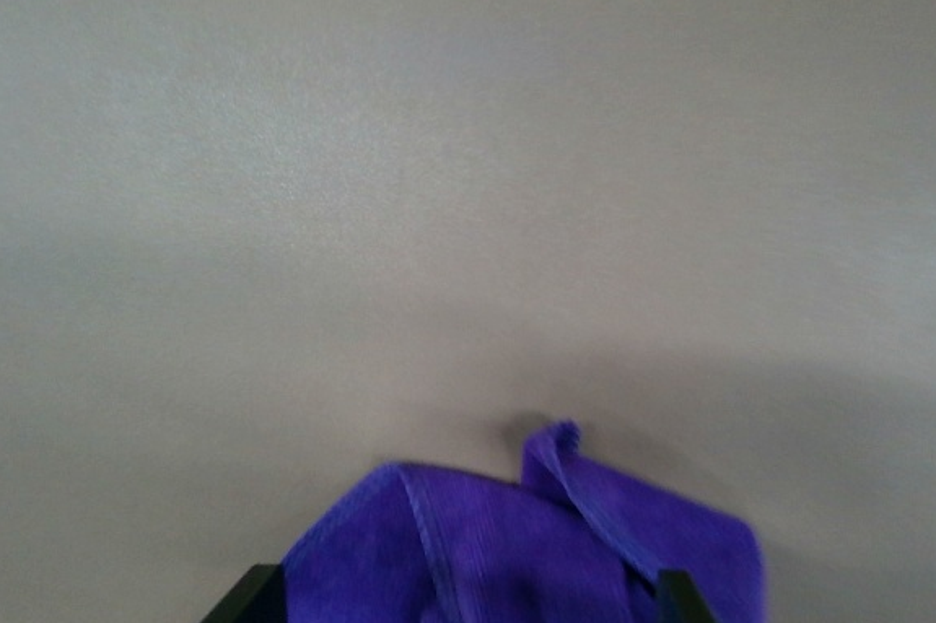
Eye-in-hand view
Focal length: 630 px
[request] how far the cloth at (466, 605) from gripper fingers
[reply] 1.3 cm.
